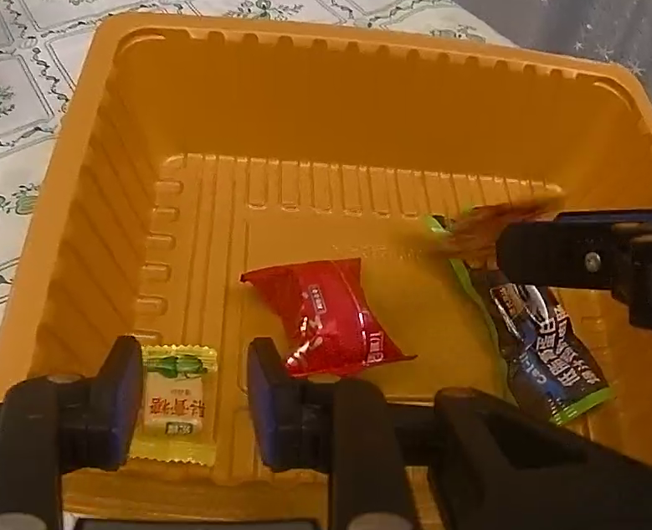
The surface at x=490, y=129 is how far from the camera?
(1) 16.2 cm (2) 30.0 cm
2
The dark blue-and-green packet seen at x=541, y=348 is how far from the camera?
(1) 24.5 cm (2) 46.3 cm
1
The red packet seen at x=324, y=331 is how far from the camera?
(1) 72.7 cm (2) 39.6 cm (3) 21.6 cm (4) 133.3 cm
3
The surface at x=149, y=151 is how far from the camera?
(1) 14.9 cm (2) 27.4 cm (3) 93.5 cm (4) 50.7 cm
2
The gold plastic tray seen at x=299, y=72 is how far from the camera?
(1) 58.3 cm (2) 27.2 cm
2
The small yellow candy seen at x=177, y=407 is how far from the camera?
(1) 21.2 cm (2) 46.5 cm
1
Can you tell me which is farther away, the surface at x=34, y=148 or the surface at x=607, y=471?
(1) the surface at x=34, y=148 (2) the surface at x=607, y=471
1
